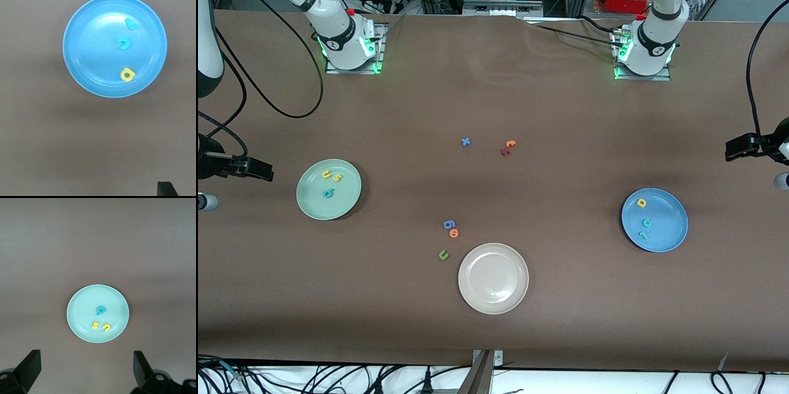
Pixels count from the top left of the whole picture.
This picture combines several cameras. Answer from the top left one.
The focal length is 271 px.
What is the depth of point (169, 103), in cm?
56.7
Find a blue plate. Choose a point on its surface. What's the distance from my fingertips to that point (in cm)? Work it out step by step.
Where the fingertips would meet: pixel (78, 187), depth ≈ 16.4 cm
Blue plate: pixel (93, 58), depth ≈ 54.0 cm
Forward = object depth - fingertip depth = 54.0 - 16.4 = 37.6 cm
Right of the fingertips ≈ 0.7 cm
Down from the fingertips ≈ -11.5 cm
Distance = √(forward² + right² + down²) = √(37.6² + 0.7² + (-11.5)²) = 39.3 cm
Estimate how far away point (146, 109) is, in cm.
57.2
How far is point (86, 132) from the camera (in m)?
0.591
